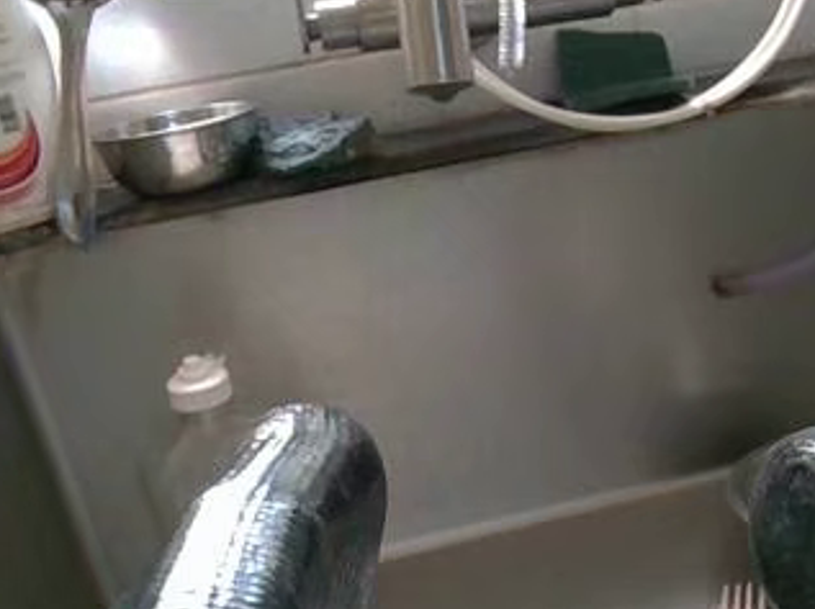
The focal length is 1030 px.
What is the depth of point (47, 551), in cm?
48.9
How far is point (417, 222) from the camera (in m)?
0.54
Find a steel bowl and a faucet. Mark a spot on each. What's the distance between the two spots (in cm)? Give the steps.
Steel bowl: at (196, 147), depth ~ 50.1 cm
Faucet: at (425, 11), depth ~ 33.4 cm
Offset across the image ~ 12.7 cm
Depth offset = 50.1 - 33.4 = 16.7 cm
Total distance = sqrt(offset across the image**2 + depth offset**2) = sqrt(12.7**2 + 16.7**2) = 21.0 cm
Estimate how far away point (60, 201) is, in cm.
49.7
